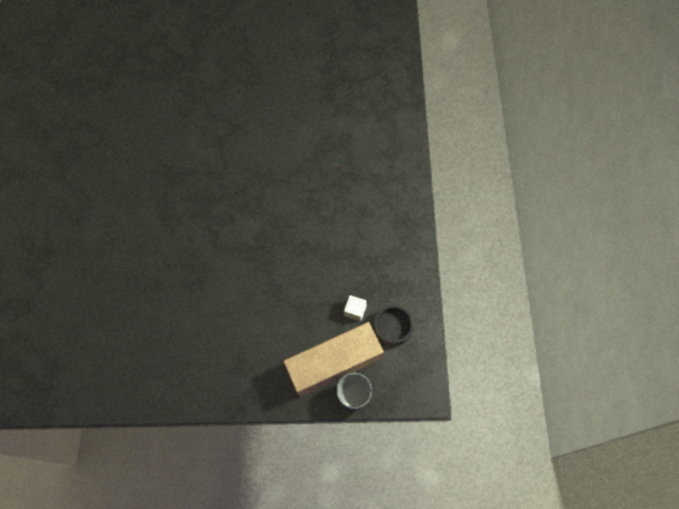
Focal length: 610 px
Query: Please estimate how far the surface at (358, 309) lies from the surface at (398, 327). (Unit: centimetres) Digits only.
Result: 7.8
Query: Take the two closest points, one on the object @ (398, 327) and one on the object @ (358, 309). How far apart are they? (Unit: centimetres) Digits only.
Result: 2.4
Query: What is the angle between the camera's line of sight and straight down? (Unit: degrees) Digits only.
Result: 23
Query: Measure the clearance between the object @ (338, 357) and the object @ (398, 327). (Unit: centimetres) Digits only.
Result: 0.7
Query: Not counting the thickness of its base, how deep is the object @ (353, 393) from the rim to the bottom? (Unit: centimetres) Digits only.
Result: 4.0
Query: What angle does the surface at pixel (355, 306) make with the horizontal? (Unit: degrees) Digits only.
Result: 1
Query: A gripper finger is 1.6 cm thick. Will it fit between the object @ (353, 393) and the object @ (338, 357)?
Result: Nope.
